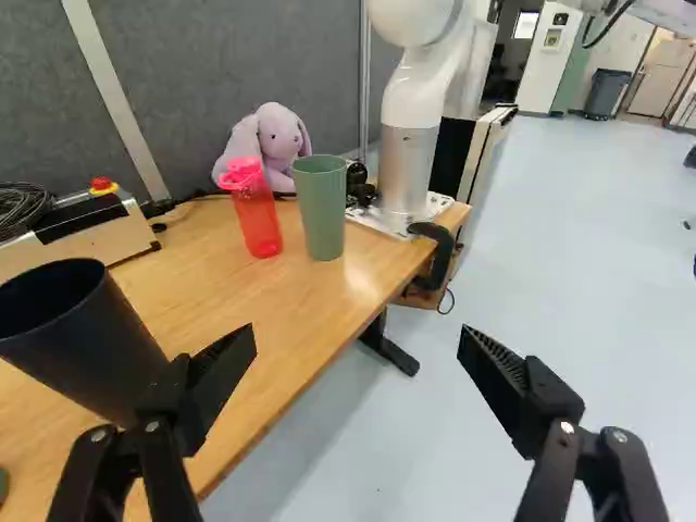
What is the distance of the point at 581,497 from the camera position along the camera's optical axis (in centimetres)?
70.7

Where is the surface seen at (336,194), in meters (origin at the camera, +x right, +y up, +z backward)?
(-0.032, 0.120, -0.402)

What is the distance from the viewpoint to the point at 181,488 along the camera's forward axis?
0.083 metres

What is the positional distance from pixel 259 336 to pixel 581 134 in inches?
232.78

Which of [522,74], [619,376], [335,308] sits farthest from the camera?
[522,74]

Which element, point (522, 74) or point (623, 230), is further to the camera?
point (522, 74)

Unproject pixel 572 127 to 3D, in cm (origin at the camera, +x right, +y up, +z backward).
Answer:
(385.3, 258.4, -457.1)

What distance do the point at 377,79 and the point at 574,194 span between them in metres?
2.311

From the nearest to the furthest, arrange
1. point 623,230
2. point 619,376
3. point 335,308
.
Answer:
point 335,308
point 619,376
point 623,230

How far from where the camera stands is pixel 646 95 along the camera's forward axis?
524.2 cm

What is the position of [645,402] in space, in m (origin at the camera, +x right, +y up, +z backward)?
(1.058, -0.481, -0.917)

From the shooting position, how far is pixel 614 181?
2.661 meters

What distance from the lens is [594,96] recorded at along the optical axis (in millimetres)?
5105

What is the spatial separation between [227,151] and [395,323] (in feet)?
2.943

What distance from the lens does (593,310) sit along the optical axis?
1.276 meters

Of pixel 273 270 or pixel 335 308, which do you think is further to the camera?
pixel 273 270

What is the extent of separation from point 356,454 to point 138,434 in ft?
2.728

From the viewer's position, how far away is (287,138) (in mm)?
583

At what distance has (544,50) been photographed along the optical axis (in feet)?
15.637

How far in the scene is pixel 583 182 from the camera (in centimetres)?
260.9

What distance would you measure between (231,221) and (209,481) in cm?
48.8

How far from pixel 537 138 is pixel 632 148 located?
1308 millimetres

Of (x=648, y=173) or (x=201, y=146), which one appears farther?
(x=648, y=173)
